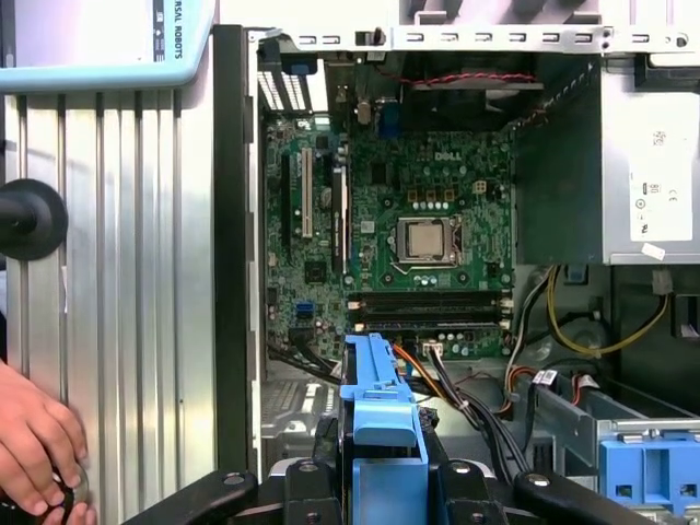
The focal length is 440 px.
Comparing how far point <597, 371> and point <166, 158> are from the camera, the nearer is point <597, 371>.
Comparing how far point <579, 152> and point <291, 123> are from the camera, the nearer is point <579, 152>.
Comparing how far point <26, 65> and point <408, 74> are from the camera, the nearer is point <408, 74>.
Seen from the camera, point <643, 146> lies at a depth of 11 inches.
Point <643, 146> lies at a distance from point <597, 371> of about 8 inches.
